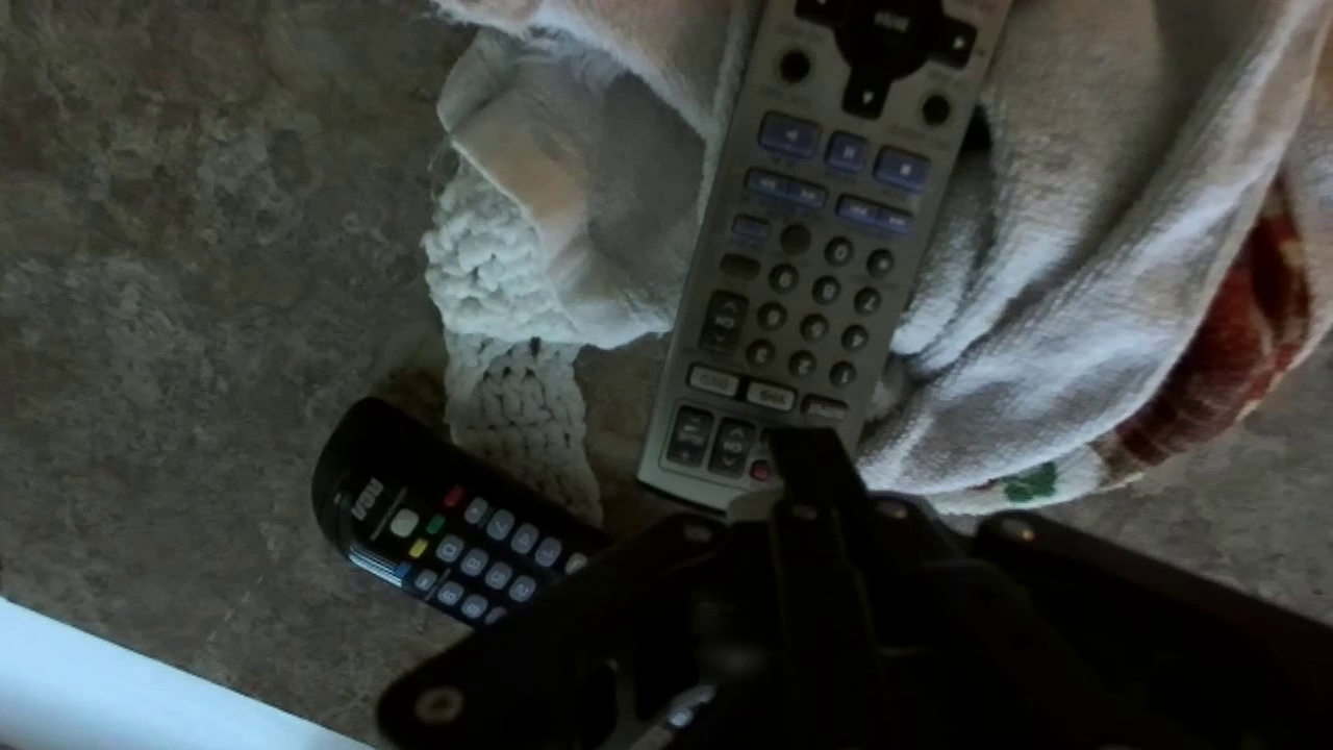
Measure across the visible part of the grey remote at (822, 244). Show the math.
Physical size ≈ 4.9 cm
Opposite edges: (704, 216), (916, 268)
Apparent size = √((916 − 704)² + (268 − 216)²) = 218 px
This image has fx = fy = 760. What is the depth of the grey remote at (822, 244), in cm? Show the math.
Depth = focal length × physical size ÷ apparent size = 760 × 4.9 ÷ 218 = 17.1 cm
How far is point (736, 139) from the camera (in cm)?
16.4
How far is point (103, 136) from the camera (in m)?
0.22
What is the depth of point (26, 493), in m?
0.26
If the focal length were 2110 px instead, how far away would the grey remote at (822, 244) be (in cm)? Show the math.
Depth = focal length × physical size ÷ apparent size = 2110 × 4.9 ÷ 218 = 47.4 cm
